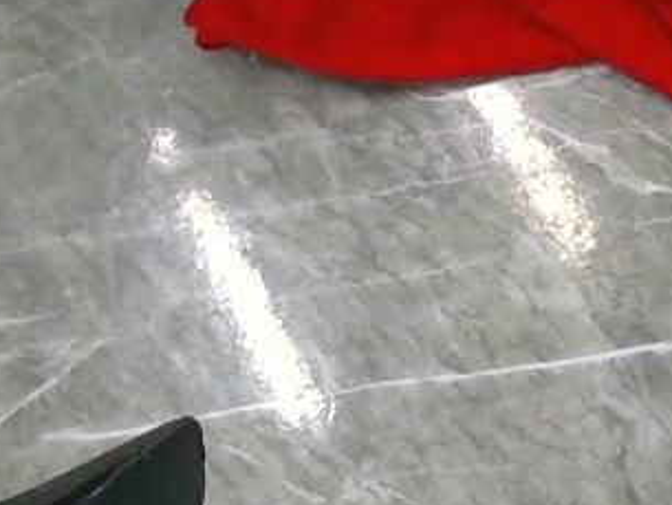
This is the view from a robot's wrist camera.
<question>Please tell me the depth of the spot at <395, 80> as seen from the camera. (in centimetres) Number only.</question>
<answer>33.8</answer>
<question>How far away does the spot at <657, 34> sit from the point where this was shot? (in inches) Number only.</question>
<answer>12.1</answer>
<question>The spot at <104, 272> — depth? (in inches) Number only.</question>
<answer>14.5</answer>
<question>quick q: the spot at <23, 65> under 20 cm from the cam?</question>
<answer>No</answer>
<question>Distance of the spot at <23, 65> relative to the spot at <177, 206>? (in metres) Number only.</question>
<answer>0.097</answer>
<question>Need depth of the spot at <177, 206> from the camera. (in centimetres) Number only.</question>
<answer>36.5</answer>
